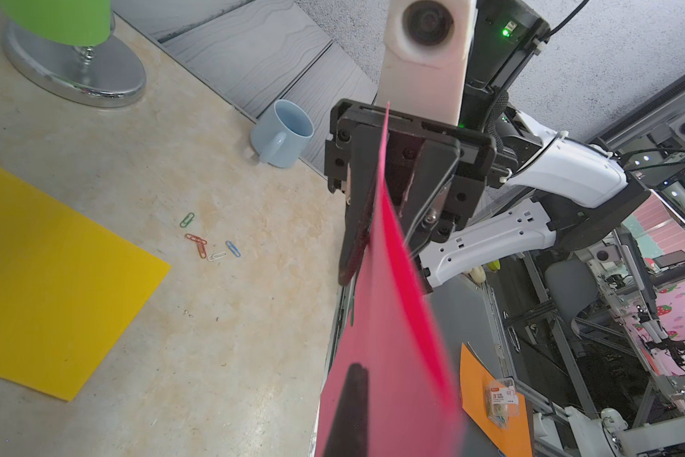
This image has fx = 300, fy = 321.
How far ahead of the fingertips is the yellow paper sheet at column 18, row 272, measured along the gripper's pointing direction? (in centimeters) No need to be exact.
Measured along the approach axis, the fingertips are short of the yellow paper sheet by 16 centimeters.

State whether the yellow paper sheet appears left or right of the gripper.
To reach the yellow paper sheet, the hand has to go left.

